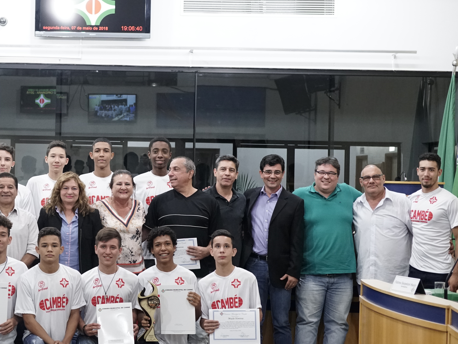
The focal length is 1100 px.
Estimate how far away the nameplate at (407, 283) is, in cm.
629.0
